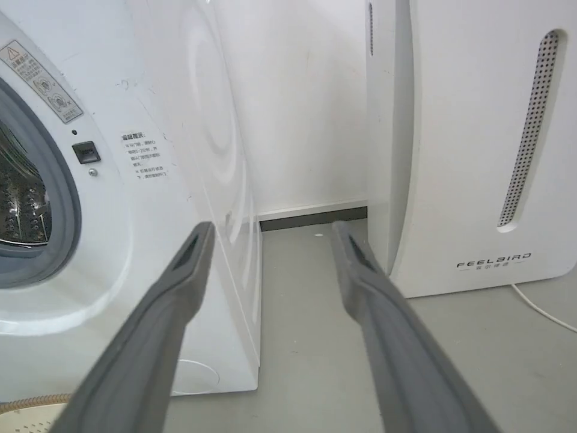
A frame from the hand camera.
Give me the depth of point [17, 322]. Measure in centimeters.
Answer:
42.2 centimeters from the camera.
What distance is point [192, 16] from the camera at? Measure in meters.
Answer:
Depth: 0.415 meters.
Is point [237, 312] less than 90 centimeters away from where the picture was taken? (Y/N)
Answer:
Y.
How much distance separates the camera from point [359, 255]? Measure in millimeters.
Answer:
Approximately 98 millimeters.
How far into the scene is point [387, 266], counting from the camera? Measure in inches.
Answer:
The camera is 25.6 inches from point [387, 266].
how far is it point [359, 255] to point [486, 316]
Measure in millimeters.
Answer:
667 millimeters
